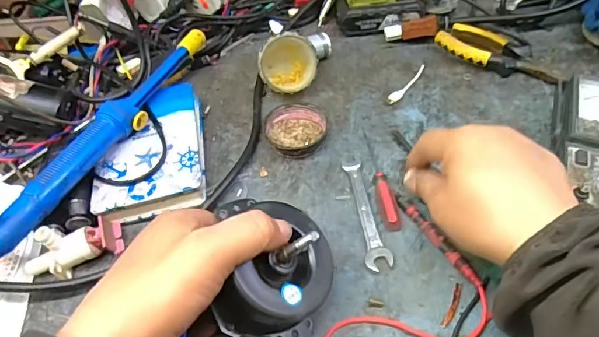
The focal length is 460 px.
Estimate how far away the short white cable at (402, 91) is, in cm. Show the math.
Edges: (387, 102), (425, 66)
True span parallel to the image plane ≈ 5.7 cm
Apparent span = √((425 - 387)² + (102 - 66)²) = 52 px
Depth = focal length × true span / apparent span = 460 × 5.7 / 52 = 50.4 cm
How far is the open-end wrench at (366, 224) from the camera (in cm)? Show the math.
Edges: (342, 165), (379, 272)
True span parallel to the image plane ≈ 9.7 cm
Apparent span = √((379 - 342)² + (272 - 165)²) = 113 px
Depth = focal length × true span / apparent span = 460 × 9.7 / 113 = 39.5 cm
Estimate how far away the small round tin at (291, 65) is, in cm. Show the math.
Edges: (257, 63), (317, 63)
True span parallel to the image plane ≈ 6.3 cm
Apparent span = 317 - 257 = 60 px
Depth = focal length × true span / apparent span = 460 × 6.3 / 60 = 48.3 cm
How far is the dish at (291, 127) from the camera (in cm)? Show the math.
Edges: (263, 128), (327, 128)
True span parallel to the image plane ≈ 6.4 cm
Apparent span = 327 - 263 = 64 px
Depth = focal length × true span / apparent span = 460 × 6.4 / 64 = 46.0 cm
